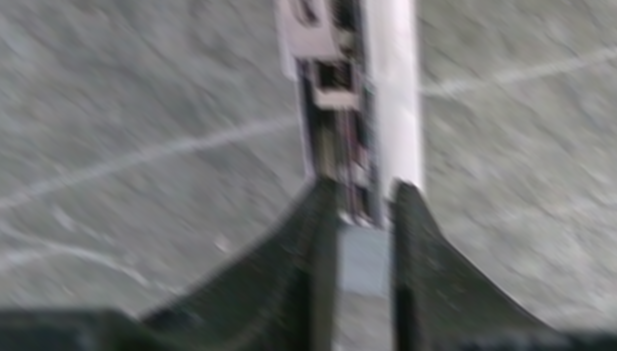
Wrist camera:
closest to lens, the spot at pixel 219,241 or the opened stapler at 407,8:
The opened stapler at 407,8
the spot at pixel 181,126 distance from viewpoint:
0.199m
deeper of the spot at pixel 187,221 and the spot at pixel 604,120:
The spot at pixel 187,221
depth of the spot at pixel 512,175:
0.175m
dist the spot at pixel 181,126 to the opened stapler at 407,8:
0.078m
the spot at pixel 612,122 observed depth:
0.159m
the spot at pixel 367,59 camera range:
0.142m
